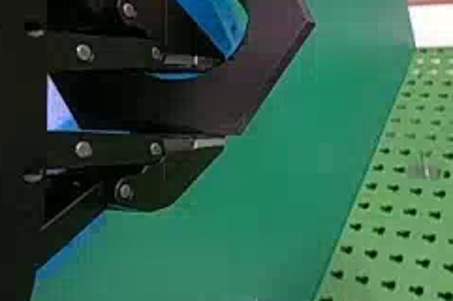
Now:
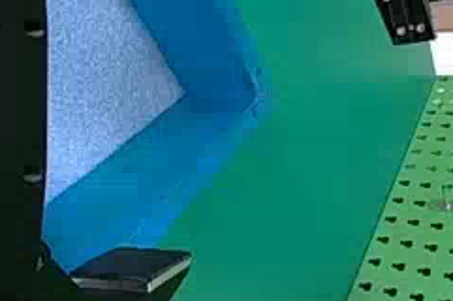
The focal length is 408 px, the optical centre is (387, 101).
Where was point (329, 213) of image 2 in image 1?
[310, 178]
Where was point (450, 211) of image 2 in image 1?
[428, 177]
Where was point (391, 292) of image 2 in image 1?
[372, 254]
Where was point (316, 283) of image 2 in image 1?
[298, 245]
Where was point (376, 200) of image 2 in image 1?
[358, 167]
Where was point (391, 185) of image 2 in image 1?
[372, 153]
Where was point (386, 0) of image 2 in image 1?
out of view
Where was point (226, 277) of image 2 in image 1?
[207, 237]
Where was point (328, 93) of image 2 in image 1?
[306, 60]
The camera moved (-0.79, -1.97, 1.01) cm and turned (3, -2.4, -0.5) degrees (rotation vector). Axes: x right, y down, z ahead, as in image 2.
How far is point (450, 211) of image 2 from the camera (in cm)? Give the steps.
In image 1: (428, 177)
Lens distortion: small
Without the rotation = (428, 177) rotated by (-3, 2.4, 0.5) degrees = (445, 200)
Shift in y = 200 − 211 = -11 px
Pixels from centre = 200 − 101 = 99 px
Depth = (focal length × move down − pixels from centre × move ahead) ÷ shift = (408 × (-1.97) − 99 × 1.01) ÷ (-11) = (-803.76 − 99.99) ÷ (-11) = -903.75 ÷ (-11) = 82.2 cm
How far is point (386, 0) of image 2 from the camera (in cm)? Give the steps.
In image 1: out of view, so can't triangulate
Depth ≈ 23.5 cm
